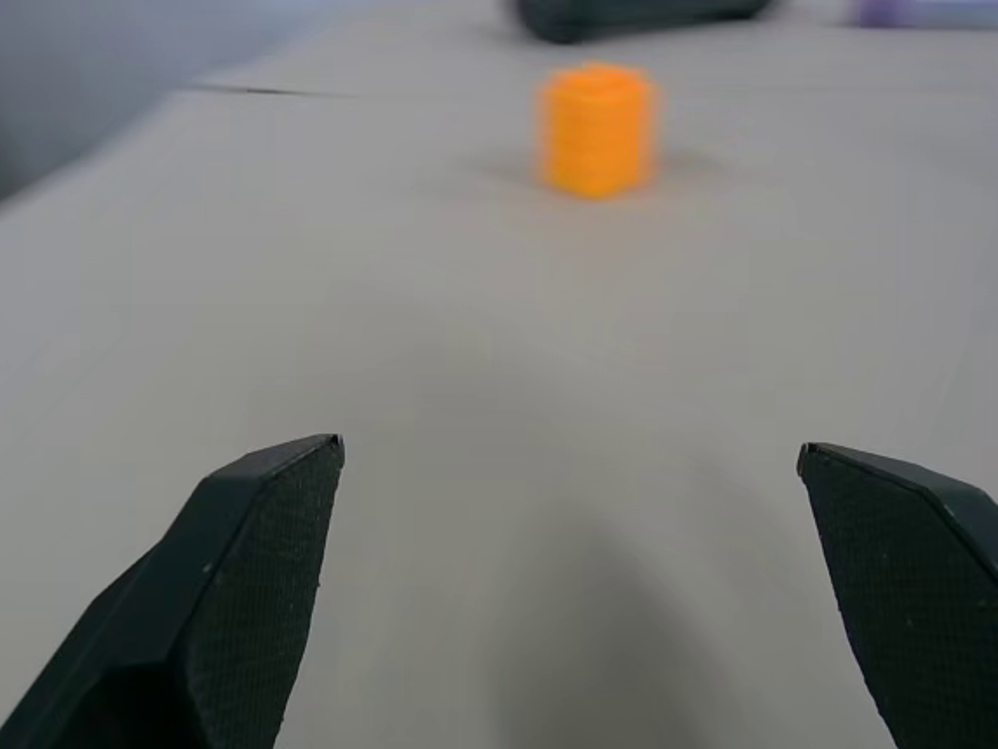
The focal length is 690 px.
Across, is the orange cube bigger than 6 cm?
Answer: no
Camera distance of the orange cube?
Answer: I'd say 26.2 cm.
